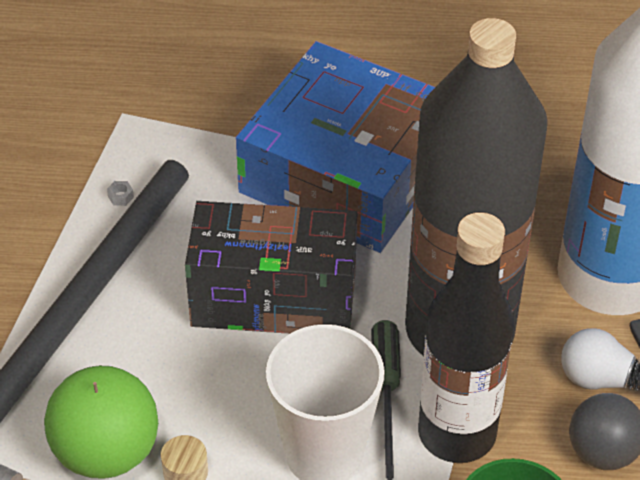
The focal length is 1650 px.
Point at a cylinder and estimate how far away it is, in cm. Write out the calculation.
Position in the image: (184, 459)
Edge pixels: (161, 457), (206, 457)
Apparent span = 206 − 161 = 45 px
Physical span ≈ 3.3 cm
Distance = focal length × physical span / apparent span = 1650 × 3.3 / 45 = 121.0 cm
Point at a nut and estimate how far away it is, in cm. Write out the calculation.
Position in the image: (120, 188)
Edge pixels: (107, 193), (132, 193)
Apparent span = 132 − 107 = 25 px
Physical span ≈ 2.1 cm
Distance = focal length × physical span / apparent span = 1650 × 2.1 / 25 = 138.6 cm
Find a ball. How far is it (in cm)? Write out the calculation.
Position in the image: (606, 431)
Edge pixels: (604, 393), (604, 469)
Apparent span = 469 − 393 = 76 px
Physical span ≈ 5.5 cm
Distance = focal length × physical span / apparent span = 1650 × 5.5 / 76 = 119.4 cm
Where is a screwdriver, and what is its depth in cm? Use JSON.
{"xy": [392, 366], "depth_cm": 126.3}
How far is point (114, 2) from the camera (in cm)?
156.4
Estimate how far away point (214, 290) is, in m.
1.273
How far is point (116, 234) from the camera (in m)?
1.341
